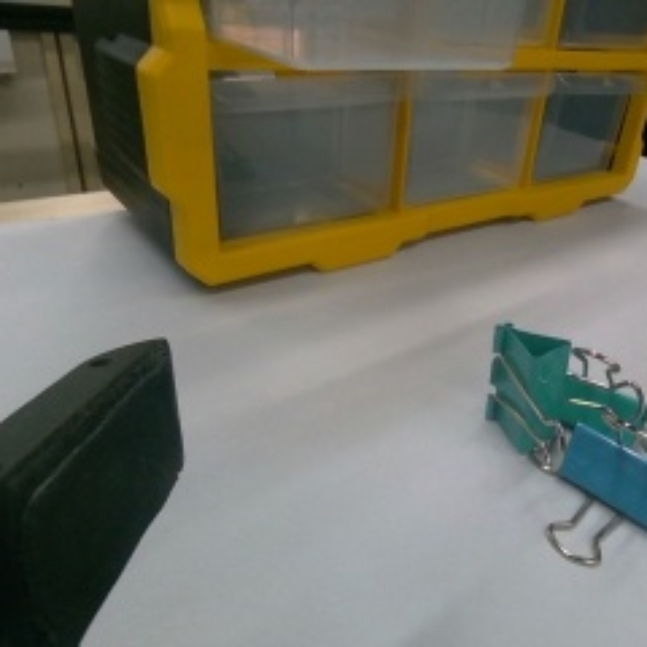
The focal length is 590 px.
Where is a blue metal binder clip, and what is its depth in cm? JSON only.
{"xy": [597, 448], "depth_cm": 20.2}
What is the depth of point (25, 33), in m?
1.11
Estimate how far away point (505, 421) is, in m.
0.23
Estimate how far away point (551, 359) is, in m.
0.21
